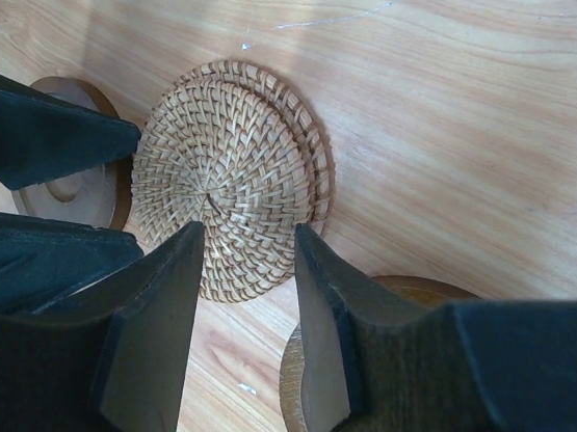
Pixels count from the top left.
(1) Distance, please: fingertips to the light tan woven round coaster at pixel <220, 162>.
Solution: 0.040 m.
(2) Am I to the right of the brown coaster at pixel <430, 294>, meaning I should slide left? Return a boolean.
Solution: False
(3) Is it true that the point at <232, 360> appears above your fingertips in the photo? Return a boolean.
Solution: False.
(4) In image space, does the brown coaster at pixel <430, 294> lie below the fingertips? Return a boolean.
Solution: True.
